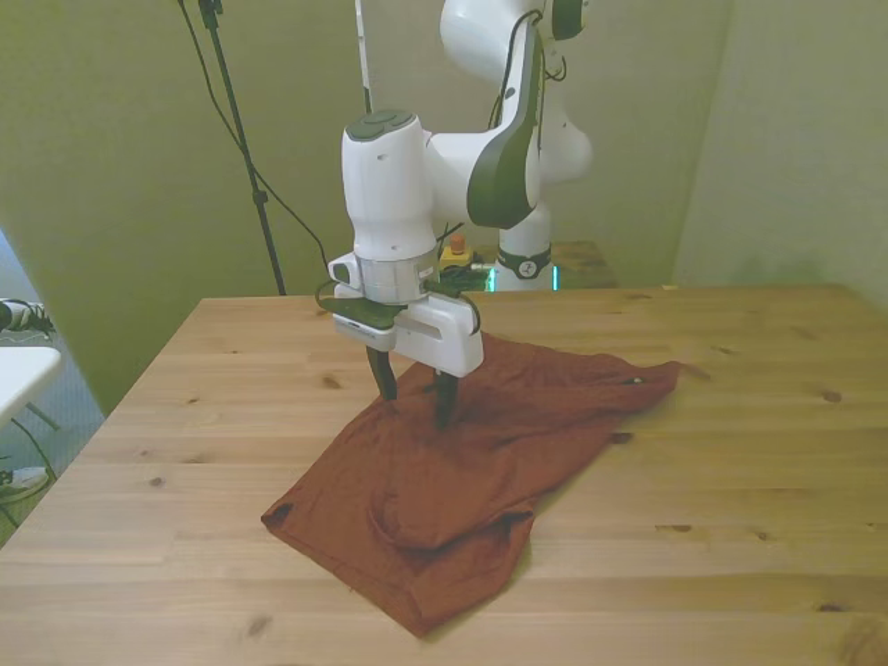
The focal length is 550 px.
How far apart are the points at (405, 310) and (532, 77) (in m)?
0.284
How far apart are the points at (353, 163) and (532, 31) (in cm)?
27.8
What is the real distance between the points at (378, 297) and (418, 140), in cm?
15.9
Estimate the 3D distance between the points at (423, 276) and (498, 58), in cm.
27.5
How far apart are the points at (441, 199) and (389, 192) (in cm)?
8.3
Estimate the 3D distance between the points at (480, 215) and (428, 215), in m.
0.059
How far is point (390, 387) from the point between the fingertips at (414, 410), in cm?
4.4
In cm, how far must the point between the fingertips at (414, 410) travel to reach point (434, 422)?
4.8
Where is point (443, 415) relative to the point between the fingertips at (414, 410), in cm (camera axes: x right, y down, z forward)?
3.7, 0.2, -3.5
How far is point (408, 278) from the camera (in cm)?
55.1
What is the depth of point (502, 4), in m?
0.622
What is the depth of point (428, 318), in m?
0.563
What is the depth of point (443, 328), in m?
0.553
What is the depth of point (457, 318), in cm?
54.5
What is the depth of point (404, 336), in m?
0.603
